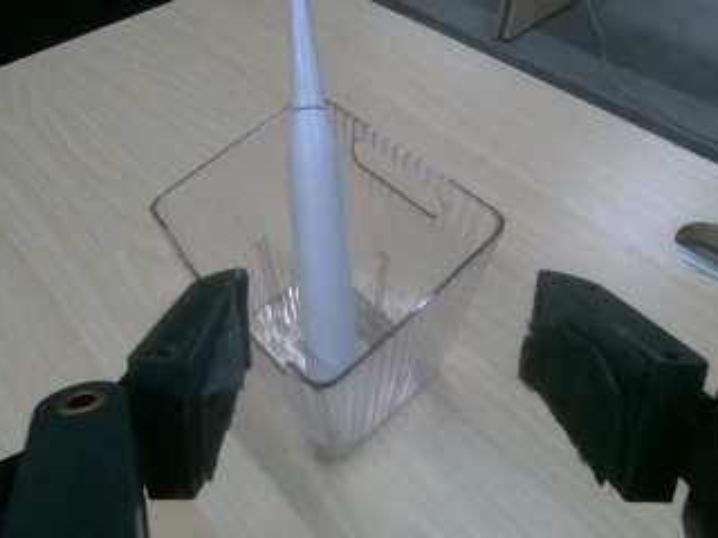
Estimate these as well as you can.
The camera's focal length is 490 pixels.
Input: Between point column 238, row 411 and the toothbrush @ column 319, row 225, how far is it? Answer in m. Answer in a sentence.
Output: The toothbrush @ column 319, row 225 and point column 238, row 411 sit about 0.112 m from each other.
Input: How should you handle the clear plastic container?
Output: Grip it gently and keep it upright.
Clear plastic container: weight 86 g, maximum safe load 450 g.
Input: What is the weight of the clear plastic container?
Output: 86 g
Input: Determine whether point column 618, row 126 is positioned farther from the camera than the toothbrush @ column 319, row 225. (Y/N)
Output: Y.
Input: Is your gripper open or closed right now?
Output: It is open.
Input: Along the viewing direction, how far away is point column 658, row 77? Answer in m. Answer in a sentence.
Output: The depth of point column 658, row 77 is 1.610 m.
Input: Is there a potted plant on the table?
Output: No, there is no potted plant on the table.
